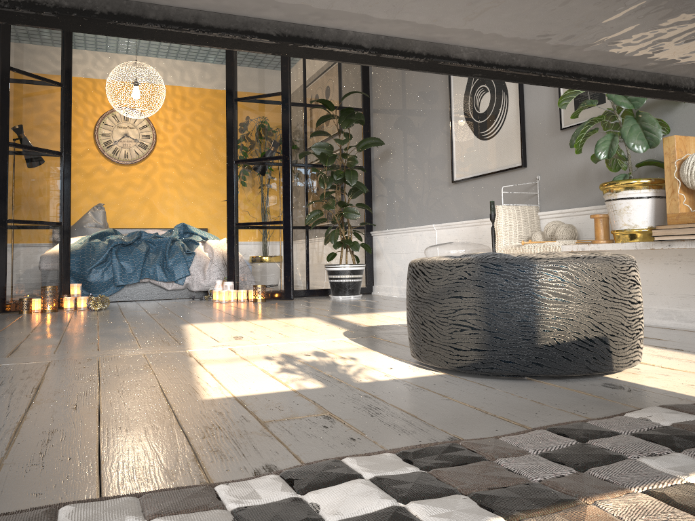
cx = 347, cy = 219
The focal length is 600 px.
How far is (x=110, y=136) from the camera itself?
7410mm

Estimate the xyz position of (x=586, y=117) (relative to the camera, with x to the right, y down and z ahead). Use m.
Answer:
(1.29, -0.55, 3.24)

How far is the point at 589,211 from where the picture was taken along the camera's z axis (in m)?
3.23

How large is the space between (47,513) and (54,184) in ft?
14.3

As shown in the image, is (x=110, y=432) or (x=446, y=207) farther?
(x=446, y=207)

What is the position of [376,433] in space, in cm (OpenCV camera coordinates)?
(6, 42, 118)

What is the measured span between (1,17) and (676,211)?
267cm

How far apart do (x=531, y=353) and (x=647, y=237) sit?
1.33 meters

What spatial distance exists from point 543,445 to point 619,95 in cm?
193

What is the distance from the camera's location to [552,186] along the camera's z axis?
11.5 ft

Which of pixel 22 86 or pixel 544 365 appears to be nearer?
pixel 544 365

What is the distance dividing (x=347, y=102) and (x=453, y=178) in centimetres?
177

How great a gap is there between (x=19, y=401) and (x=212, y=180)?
6.52 metres

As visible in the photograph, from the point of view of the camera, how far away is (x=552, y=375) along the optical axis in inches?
63.3

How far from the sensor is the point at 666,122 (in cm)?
281

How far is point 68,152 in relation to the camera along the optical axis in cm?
479

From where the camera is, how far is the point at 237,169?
5278 mm

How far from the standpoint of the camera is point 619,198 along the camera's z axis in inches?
105

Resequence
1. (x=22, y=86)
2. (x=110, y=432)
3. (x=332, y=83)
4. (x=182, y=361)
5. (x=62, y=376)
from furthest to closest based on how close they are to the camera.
(x=332, y=83) → (x=22, y=86) → (x=182, y=361) → (x=62, y=376) → (x=110, y=432)

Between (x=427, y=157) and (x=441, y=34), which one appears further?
(x=427, y=157)

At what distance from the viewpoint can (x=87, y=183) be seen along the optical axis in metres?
7.31

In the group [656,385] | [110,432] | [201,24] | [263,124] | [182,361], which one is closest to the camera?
[201,24]

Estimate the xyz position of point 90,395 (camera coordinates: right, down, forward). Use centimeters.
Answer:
(-67, 46, 157)
